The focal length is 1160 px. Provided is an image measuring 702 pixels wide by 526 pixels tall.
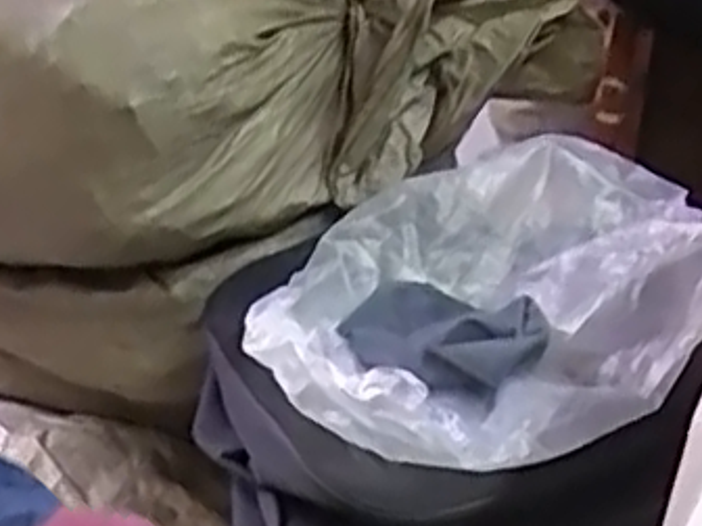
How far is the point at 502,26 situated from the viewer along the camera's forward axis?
1.225 m

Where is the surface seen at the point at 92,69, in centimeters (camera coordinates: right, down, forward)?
(-23.7, -17.8, 106.0)

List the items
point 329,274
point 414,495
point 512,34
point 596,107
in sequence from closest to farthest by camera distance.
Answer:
1. point 414,495
2. point 329,274
3. point 512,34
4. point 596,107

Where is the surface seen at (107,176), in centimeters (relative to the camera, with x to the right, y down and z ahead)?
(-23.1, -8.2, 109.4)

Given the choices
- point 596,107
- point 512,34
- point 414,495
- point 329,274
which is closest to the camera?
point 414,495

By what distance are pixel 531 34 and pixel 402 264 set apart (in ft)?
1.021

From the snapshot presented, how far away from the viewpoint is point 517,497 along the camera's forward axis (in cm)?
85.6

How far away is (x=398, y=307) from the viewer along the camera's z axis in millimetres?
1048

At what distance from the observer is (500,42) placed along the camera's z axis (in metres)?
1.220

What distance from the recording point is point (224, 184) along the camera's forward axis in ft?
3.811

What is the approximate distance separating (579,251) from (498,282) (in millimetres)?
87

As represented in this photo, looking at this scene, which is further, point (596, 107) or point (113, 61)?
point (596, 107)

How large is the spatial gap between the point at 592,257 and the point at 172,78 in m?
0.407

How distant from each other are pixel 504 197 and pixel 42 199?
0.457m

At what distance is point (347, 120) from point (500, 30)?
18.6 cm

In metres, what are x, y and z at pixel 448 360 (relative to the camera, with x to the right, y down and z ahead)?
(0.079, 0.079, 0.950)

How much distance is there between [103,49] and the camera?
1.062 m

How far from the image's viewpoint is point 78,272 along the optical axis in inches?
50.43

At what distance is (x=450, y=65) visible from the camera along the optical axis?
1.231 meters

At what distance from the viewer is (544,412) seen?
2.829 ft

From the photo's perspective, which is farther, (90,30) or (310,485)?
(90,30)

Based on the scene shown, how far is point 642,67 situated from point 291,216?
61.3cm

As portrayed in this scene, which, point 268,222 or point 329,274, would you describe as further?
point 268,222
